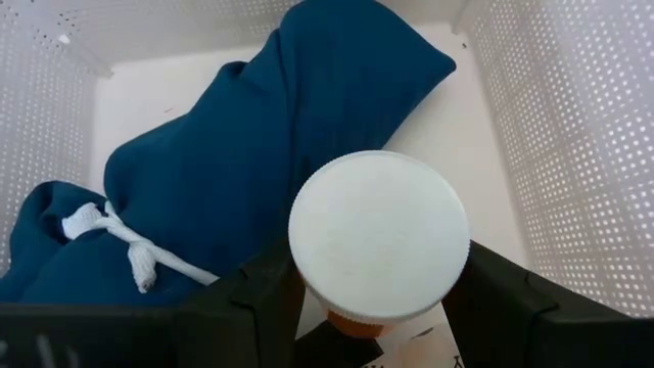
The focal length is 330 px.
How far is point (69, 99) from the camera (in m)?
0.194
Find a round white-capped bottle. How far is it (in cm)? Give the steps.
Position in the image: (378, 234)
Endpoints: (340, 158), (418, 315)
Apparent size = √((418 − 340)² + (315 − 158)²) = 175 px
Real size ≈ 4.4 cm
Distance = focal length × real size ÷ apparent size = 330 × 4.4 ÷ 175 = 8.3 cm
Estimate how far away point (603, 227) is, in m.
0.144
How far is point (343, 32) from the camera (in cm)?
16.9
